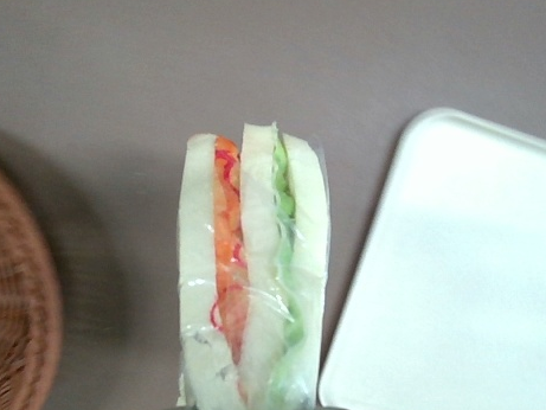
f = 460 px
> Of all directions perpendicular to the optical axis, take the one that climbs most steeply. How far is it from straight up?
84°
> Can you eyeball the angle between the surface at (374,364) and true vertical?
90°
